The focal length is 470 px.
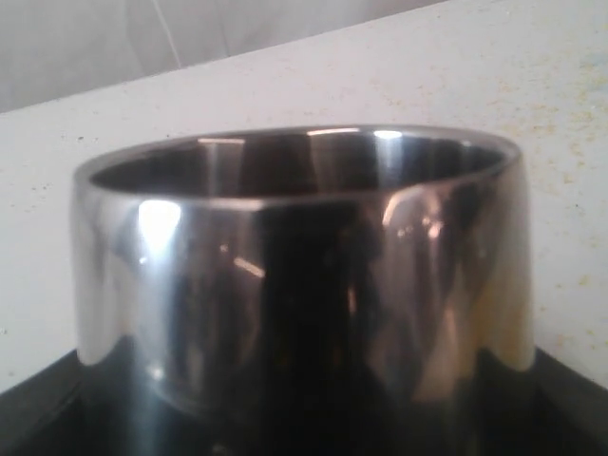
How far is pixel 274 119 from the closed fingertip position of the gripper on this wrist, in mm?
207

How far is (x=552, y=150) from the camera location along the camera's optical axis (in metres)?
0.238

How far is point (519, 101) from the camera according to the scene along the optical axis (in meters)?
0.279

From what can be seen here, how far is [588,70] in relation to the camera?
297mm

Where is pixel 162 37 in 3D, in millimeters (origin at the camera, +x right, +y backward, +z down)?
(-131, -443, -159)

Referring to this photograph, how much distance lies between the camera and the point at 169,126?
1.072 ft

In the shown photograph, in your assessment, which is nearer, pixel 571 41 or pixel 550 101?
pixel 550 101

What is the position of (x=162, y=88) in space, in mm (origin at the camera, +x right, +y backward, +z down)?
(-113, -379, -95)

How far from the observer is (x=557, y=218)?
7.95 inches

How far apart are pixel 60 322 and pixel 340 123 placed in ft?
0.605

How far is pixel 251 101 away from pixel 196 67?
9.0 cm

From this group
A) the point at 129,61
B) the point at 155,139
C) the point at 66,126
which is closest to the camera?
the point at 155,139

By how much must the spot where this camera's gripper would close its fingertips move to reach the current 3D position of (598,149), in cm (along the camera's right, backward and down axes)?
(14.5, -11.5, -6.0)

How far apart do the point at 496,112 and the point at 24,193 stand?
0.972 feet

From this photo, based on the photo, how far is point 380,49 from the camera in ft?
1.208

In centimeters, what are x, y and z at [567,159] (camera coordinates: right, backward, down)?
(13.0, -23.1, -2.3)

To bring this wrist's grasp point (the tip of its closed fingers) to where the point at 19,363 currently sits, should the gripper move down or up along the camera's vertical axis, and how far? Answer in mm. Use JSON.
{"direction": "down", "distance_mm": 34}

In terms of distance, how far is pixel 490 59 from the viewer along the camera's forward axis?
32.5cm

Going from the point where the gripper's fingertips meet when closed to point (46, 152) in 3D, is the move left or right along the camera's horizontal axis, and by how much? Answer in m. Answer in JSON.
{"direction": "left", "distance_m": 0.187}

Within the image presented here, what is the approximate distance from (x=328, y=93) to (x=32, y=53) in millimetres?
280

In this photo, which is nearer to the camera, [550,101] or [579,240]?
[579,240]

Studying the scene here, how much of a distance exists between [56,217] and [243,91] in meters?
0.155

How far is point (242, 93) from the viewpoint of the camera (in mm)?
350

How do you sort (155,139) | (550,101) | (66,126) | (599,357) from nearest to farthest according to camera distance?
1. (599,357)
2. (550,101)
3. (155,139)
4. (66,126)

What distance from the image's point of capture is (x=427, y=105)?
11.41 inches

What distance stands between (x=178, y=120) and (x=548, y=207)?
241 mm

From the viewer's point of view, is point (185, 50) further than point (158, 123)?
Yes
